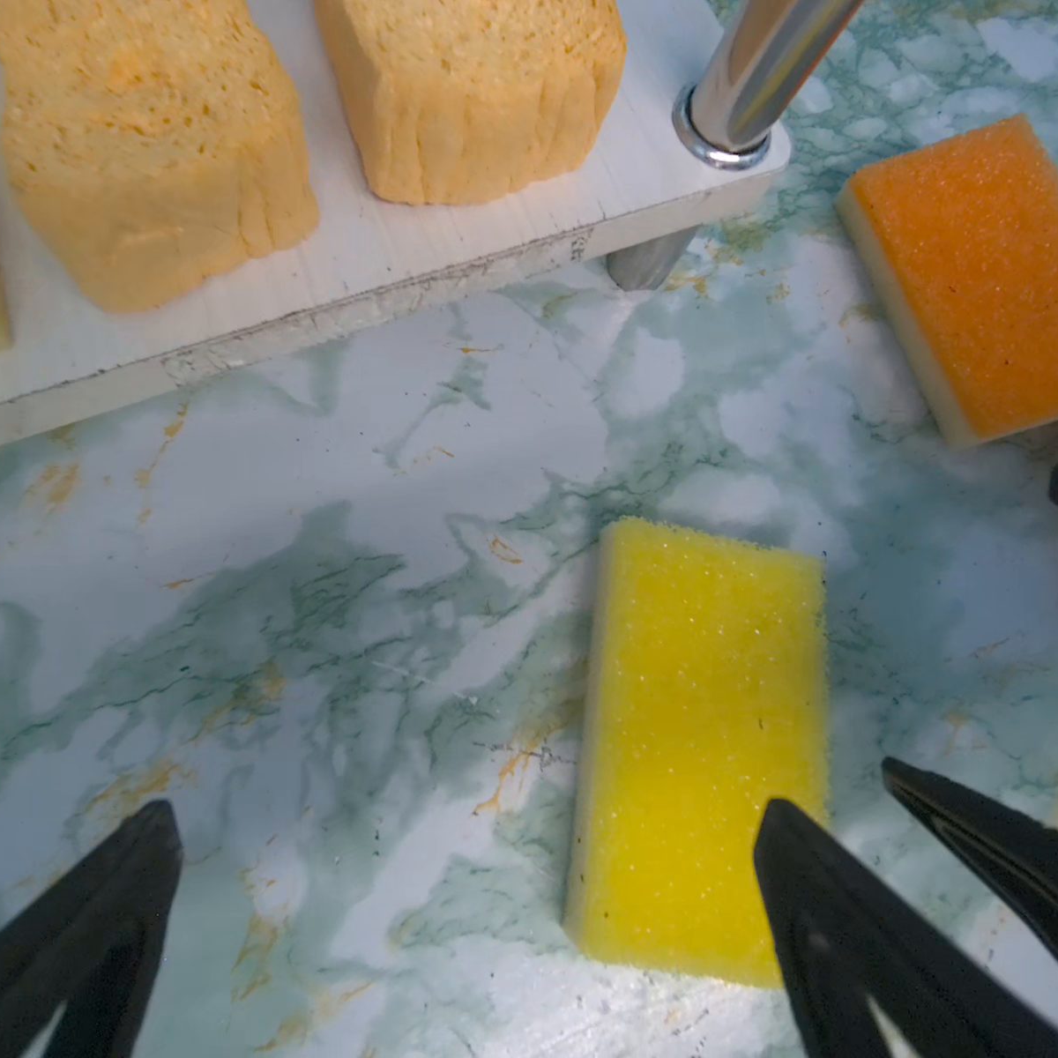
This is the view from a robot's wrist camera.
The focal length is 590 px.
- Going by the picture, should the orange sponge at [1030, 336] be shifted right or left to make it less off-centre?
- left
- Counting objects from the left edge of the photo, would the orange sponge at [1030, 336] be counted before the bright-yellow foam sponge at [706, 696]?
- no
